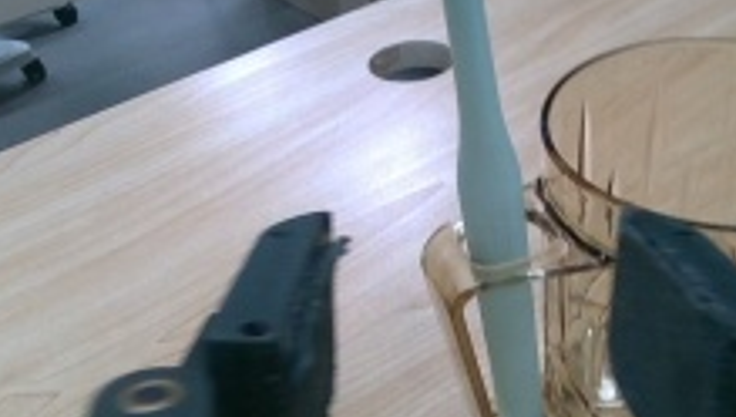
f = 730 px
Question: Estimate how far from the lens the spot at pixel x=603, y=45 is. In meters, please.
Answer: 0.401 meters

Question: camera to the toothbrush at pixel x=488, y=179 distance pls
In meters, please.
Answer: 0.144 meters

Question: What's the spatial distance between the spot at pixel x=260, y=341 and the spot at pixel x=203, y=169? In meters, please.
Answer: 0.293 meters

